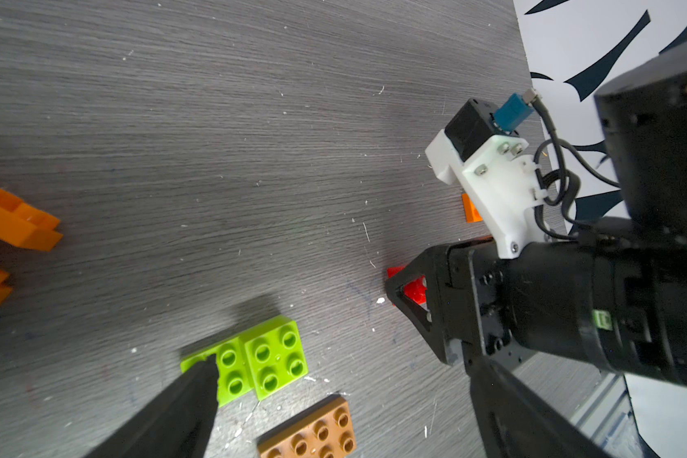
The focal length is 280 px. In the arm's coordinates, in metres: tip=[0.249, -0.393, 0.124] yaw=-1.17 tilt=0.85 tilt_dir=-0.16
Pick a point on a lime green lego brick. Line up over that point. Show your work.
Lime green lego brick: pixel (271, 341)
Where the gripper would land: (270, 342)
Offset right in the picture ≈ 0.001 m
Offset up in the picture ≈ 0.001 m
Picture right, in the arm's axes = (cos(yaw), sin(yaw)) = (cos(-1.17), sin(-1.17)) = (0.390, -0.921)
Picture up, in the arm's axes = (-sin(yaw), cos(yaw)) = (0.921, 0.390)
Move = offset right * picture right + offset up * picture up = 0.001 * (0.390, -0.921) + 0.001 * (0.921, 0.390) = (0.001, -0.001) m
Goal = tip + move = (0.249, -0.393) + (0.001, -0.001) = (0.250, -0.394) m
Distance to move = sqrt(0.001^2 + (-0.001)^2) = 0.001 m
Lined up to begin with (within 0.02 m)? 0.001 < 0.02, so yes
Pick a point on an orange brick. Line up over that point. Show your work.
Orange brick: pixel (312, 445)
Where the gripper would land: (270, 342)
Offset right in the picture ≈ 0.039 m
Offset up in the picture ≈ -0.067 m
Picture right, in the arm's axes = (cos(yaw), sin(yaw)) = (cos(-1.17), sin(-1.17)) = (0.390, -0.921)
Picture up, in the arm's axes = (-sin(yaw), cos(yaw)) = (0.921, 0.390)
Move = offset right * picture right + offset up * picture up = 0.039 * (0.390, -0.921) + (-0.067) * (0.921, 0.390) = (-0.046, -0.062) m
Goal = tip + move = (0.249, -0.393) + (-0.046, -0.062) = (0.203, -0.455) m
Distance to move = sqrt((-0.046)^2 + (-0.062)^2) = 0.077 m
Lined up to begin with (within 0.02 m)? 0.077 >= 0.02, so no
